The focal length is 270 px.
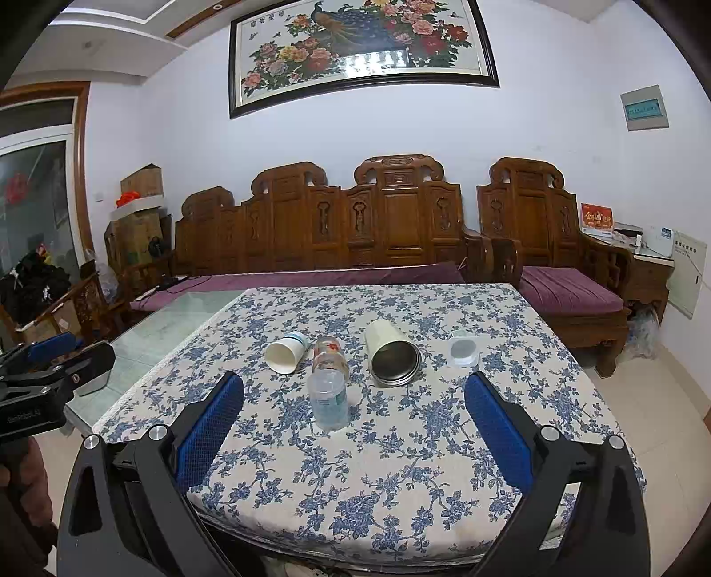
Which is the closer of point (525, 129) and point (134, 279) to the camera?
point (525, 129)

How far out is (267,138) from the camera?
1.532 m

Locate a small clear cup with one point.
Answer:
[463, 347]

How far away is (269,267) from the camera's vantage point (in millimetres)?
1718

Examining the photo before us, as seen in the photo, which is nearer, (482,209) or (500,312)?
(500,312)

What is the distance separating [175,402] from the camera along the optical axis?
0.424 meters

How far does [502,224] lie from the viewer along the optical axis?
1.381 meters

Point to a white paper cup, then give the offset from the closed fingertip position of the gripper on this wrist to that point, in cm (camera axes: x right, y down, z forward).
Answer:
[285, 353], offset (-13.3, 6.8, 38.2)

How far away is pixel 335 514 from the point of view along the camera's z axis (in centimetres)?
24.7

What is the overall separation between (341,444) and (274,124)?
1.844 metres

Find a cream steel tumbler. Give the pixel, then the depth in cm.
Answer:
(392,353), 49.5 cm

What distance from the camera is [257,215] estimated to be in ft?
5.515

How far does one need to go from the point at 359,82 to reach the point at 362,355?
1615mm

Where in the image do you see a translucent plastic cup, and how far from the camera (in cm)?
(329,398), 35.5 cm

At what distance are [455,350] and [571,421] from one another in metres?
0.262

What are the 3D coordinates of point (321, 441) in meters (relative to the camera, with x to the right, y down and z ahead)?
(-0.048, 0.209, 0.360)

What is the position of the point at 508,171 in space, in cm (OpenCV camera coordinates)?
(90.8, -75.6, 130.0)

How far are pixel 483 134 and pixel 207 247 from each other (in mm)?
2019

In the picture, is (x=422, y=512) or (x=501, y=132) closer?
(x=422, y=512)

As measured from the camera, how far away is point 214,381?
1.653ft

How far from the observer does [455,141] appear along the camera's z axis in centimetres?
133.3
